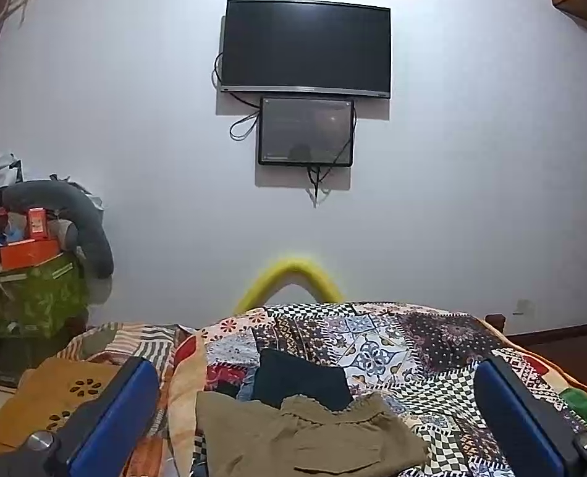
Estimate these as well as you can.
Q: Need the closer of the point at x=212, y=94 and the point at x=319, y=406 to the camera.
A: point at x=319, y=406
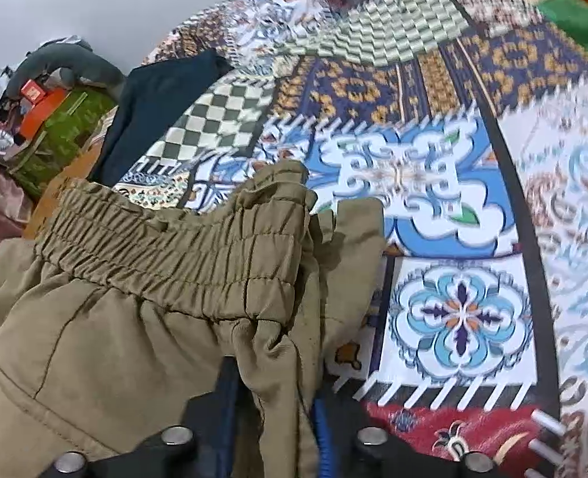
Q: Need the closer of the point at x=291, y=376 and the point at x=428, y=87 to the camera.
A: point at x=291, y=376
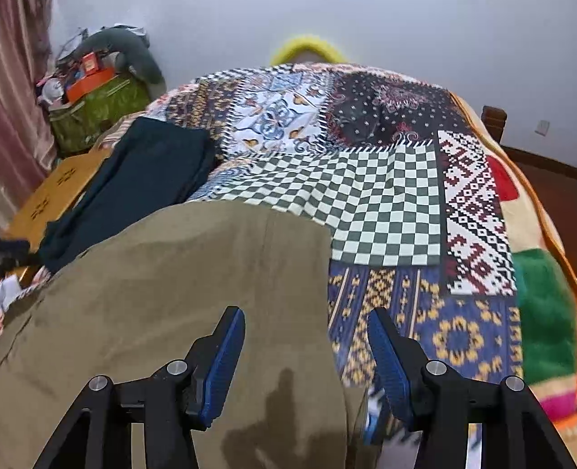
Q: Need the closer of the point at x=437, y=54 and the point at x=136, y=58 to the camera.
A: point at x=437, y=54
